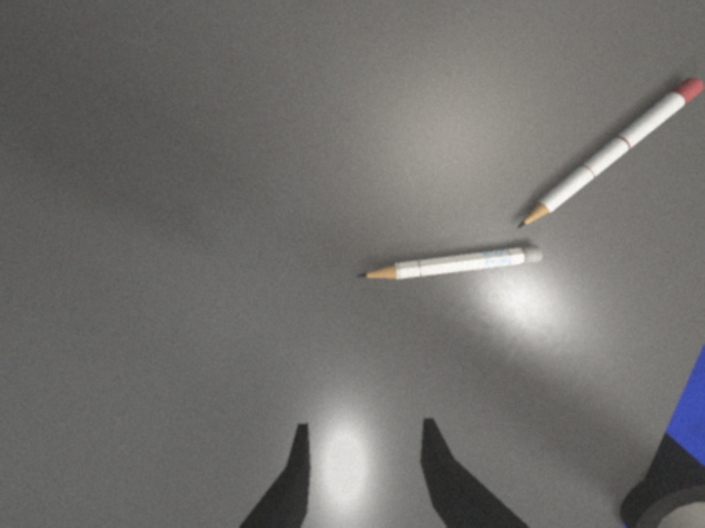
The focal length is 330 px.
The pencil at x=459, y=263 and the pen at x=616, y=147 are 10.8 centimetres apart.
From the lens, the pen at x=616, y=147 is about 18.8 centimetres away.
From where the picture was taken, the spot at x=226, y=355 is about 24.1 centimetres away.
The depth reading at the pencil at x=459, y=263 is 20.9 centimetres.
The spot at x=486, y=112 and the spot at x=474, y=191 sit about 4.5 centimetres from each other.
